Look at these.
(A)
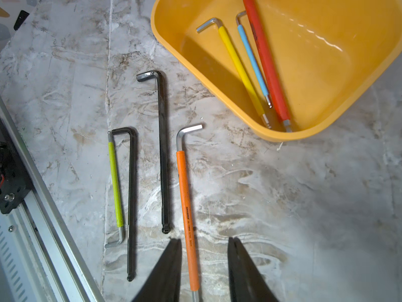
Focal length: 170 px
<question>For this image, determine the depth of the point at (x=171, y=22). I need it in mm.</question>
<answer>Around 234 mm.</answer>
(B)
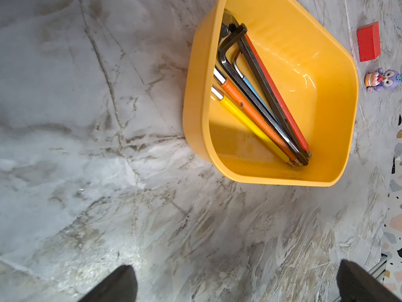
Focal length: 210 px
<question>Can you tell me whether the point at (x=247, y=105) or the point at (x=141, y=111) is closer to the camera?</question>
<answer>I'd say the point at (x=141, y=111).</answer>
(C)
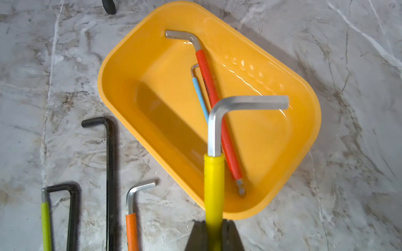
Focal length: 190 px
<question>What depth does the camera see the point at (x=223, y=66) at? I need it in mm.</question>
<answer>Around 285 mm.</answer>
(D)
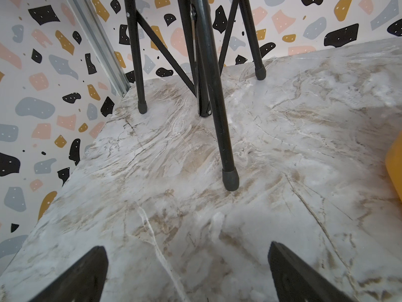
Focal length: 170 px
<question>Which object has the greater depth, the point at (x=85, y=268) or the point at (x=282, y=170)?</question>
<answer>I think the point at (x=282, y=170).</answer>
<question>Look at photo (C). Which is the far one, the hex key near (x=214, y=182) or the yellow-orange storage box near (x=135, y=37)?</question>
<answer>The yellow-orange storage box, by depth.</answer>
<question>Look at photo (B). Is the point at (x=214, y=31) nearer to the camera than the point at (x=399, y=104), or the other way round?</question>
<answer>The point at (x=214, y=31) is in front.</answer>
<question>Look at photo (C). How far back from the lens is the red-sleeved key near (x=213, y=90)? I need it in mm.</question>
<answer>Looks like 265 mm.</answer>
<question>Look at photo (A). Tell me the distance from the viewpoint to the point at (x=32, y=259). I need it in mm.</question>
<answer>Roughly 282 mm from the viewpoint.</answer>
